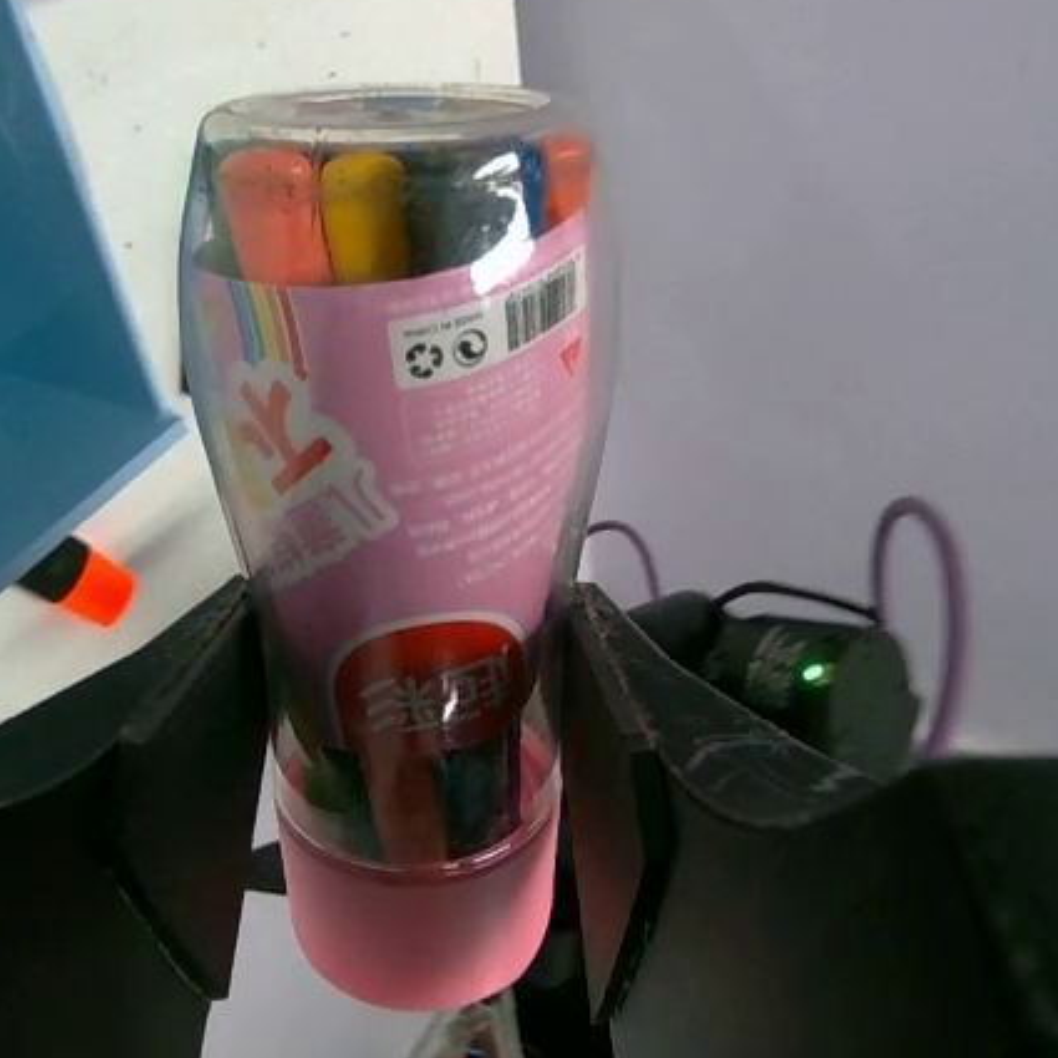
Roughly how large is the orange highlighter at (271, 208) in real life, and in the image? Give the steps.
True span ≈ 1.3 cm
Endpoints: (262, 147), (283, 285)
Span in pixels = √((283 − 262)² + (285 − 147)²) = 140 px
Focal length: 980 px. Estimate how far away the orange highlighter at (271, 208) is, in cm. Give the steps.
Depth = focal length × true span ÷ span in pixels = 980 × 1.3 ÷ 140 = 9.1 cm
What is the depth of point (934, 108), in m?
0.565
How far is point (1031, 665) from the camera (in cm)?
75.1
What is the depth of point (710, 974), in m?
0.062
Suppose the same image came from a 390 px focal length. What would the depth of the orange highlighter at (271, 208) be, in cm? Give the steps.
Depth = focal length × true span ÷ span in pixels = 390 × 1.3 ÷ 140 = 3.6 cm
